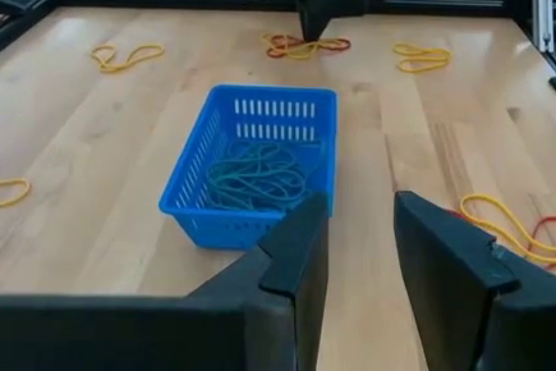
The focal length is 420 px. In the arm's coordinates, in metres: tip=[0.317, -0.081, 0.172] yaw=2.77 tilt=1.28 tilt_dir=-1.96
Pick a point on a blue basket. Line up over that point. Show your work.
Blue basket: at (266, 114)
Going straight down, the gripper lands: below the picture
Gap right in the picture ≈ -0.057 m
Gap up in the picture ≈ 0.249 m
Picture right, in the arm's axes = (cos(yaw), sin(yaw)) = (cos(2.77), sin(2.77)) = (-0.932, 0.363)
Picture up, in the arm's axes = (-sin(yaw), cos(yaw)) = (-0.363, -0.932)
Move = gap right × picture right + gap up × picture up = -0.057 × (-0.932, 0.363) + 0.249 × (-0.363, -0.932) = (-0.037, -0.253) m
Target = tip + move = (0.317, -0.081) + (-0.037, -0.253) = (0.280, -0.334) m
Length of the move = √((-0.037)² + (-0.253)²) = 0.256 m
Lined up already (within 0.02 m)? 0.256 ≥ 0.02, so no
